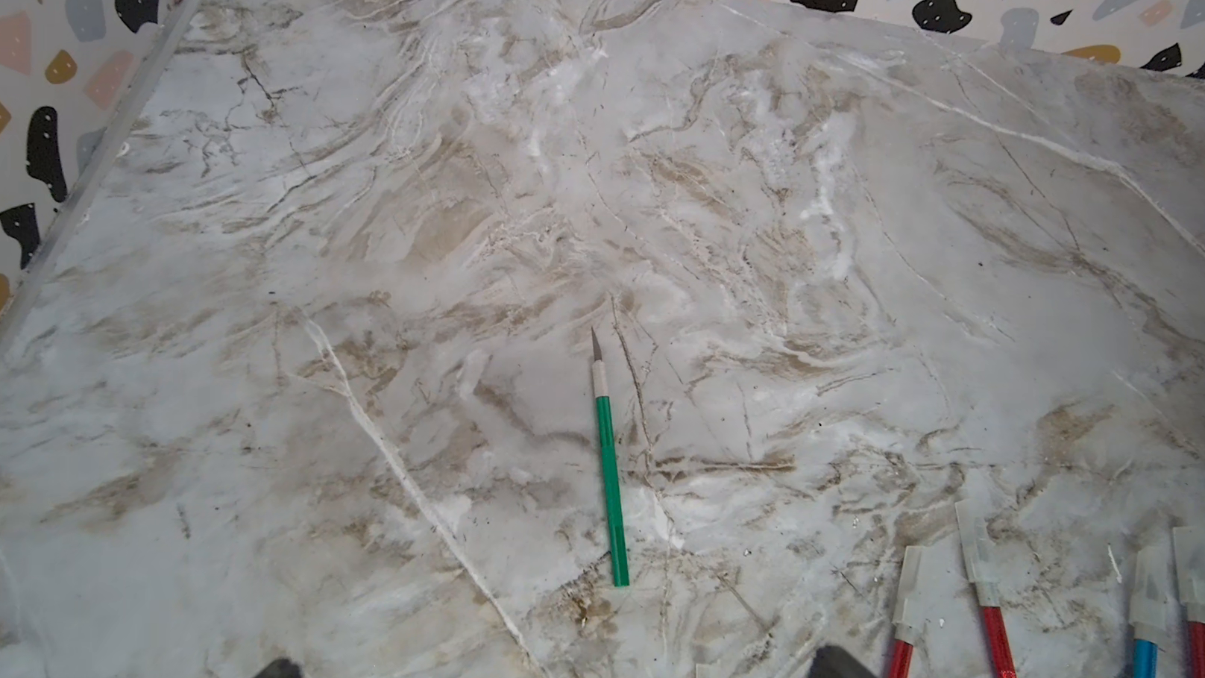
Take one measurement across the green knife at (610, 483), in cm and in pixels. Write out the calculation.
Real size: about 12.9 cm
Opposite edges: (596, 336), (621, 586)
Size in the image = sqrt((621 - 596)^2 + (586 - 336)^2) = 251 px
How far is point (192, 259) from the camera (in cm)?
30.0
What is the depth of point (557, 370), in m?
0.290
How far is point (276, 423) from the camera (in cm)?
27.0
